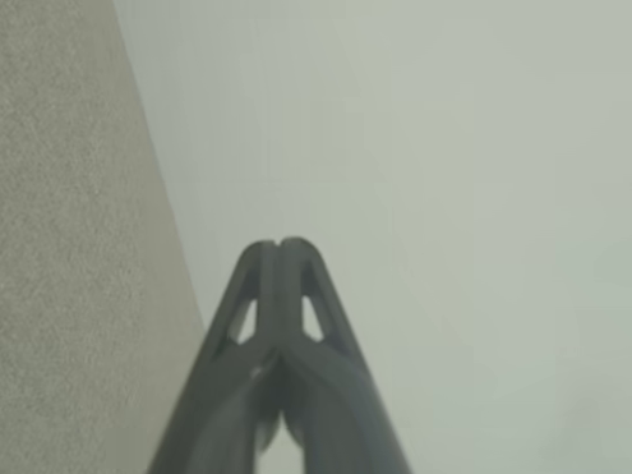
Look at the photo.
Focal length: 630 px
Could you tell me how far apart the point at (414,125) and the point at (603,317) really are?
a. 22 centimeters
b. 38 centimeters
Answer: b
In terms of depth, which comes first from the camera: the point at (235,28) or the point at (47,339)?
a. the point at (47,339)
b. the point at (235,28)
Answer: a
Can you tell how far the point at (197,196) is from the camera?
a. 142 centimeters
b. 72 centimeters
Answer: b
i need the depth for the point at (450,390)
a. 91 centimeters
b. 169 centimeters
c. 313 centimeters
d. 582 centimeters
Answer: a
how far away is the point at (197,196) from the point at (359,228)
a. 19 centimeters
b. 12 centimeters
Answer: a
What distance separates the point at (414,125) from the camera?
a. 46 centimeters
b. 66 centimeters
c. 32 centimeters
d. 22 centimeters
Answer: b
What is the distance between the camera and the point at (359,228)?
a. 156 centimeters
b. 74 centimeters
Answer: b
